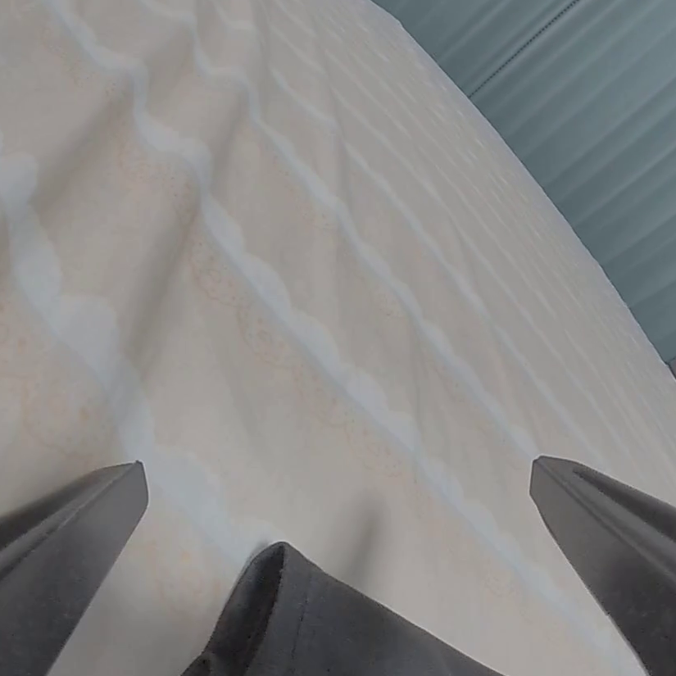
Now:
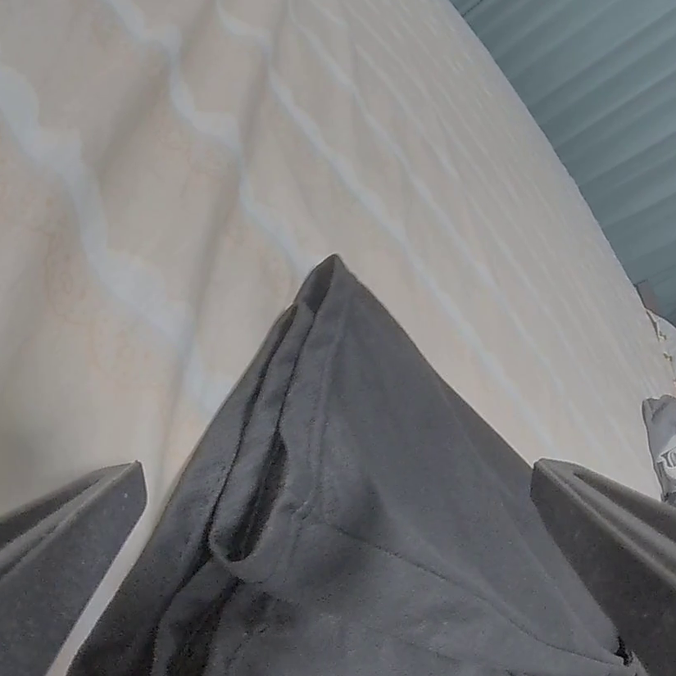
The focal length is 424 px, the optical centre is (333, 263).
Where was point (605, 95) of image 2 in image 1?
[621, 168]
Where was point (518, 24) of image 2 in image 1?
[525, 103]
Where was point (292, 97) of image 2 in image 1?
[243, 236]
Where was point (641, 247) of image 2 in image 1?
[669, 323]
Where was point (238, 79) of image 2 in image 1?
[144, 222]
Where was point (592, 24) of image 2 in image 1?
[600, 96]
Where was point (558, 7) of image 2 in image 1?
[565, 82]
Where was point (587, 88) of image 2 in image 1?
[601, 163]
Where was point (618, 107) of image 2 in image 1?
[634, 180]
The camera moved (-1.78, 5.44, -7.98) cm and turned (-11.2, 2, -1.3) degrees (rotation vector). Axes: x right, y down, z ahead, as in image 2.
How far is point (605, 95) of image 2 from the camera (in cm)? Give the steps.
Same point in image 1: (621, 168)
Lens distortion: too large to triangulate
Estimated depth ≈ 132.2 cm
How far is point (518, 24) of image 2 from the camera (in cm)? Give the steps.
Same point in image 1: (525, 103)
Lens distortion: too large to triangulate
Estimated depth ≈ 132.3 cm
